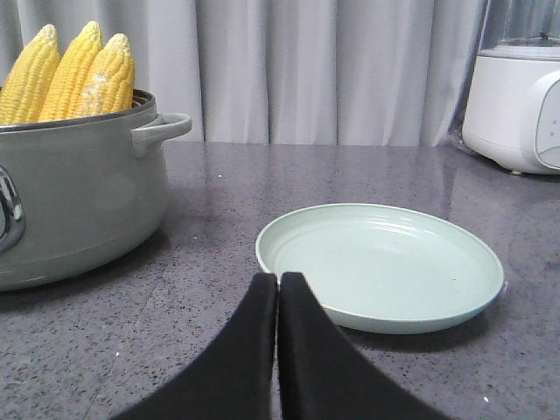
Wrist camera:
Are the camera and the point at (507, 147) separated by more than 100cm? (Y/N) N
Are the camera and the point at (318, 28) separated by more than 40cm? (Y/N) Y
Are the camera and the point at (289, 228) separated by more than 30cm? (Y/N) Y
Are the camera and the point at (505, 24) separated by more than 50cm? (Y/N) Y
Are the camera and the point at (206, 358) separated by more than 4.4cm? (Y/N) Y
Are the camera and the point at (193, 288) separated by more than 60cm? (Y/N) N
